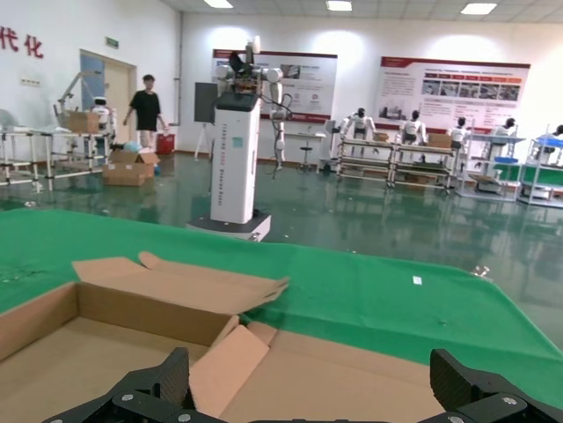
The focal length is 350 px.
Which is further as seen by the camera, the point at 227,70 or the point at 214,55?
the point at 214,55

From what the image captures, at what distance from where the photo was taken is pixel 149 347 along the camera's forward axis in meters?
0.44

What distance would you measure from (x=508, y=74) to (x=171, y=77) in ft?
20.69

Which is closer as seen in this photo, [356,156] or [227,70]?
[227,70]

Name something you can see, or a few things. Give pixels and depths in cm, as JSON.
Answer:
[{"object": "lid", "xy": [353, 378], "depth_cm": 40.6}]

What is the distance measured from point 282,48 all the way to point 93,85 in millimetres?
3376

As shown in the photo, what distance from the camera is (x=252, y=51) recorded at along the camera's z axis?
2.57 meters

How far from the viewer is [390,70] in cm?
631.0

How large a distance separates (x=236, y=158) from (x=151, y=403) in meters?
2.48

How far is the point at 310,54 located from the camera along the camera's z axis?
252.99 inches

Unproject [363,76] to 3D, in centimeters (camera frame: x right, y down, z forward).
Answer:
(149.8, -255.7, 640.1)

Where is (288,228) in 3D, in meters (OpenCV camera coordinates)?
(0.057, 0.155, 3.548)

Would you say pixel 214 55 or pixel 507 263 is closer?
pixel 507 263

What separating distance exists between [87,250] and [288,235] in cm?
266.6

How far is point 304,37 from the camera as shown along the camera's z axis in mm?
6408

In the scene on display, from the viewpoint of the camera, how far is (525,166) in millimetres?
5219

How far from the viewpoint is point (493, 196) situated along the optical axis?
5666 mm

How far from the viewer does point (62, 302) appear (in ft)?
1.53
